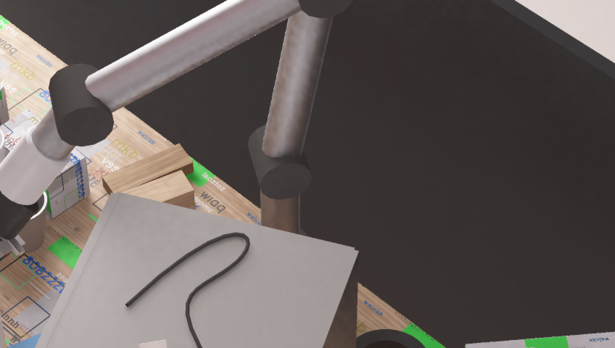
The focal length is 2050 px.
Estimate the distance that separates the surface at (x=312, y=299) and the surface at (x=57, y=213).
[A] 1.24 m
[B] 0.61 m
[B]
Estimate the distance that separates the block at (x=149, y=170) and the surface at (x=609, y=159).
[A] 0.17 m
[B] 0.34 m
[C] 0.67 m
[C]
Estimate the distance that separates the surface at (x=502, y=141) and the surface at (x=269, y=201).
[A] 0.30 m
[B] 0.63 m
[A]
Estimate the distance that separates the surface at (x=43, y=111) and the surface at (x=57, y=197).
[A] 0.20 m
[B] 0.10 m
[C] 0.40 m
[A]
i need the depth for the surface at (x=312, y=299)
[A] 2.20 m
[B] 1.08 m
[A]
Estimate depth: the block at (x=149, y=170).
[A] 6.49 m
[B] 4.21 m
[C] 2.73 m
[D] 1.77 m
[C]
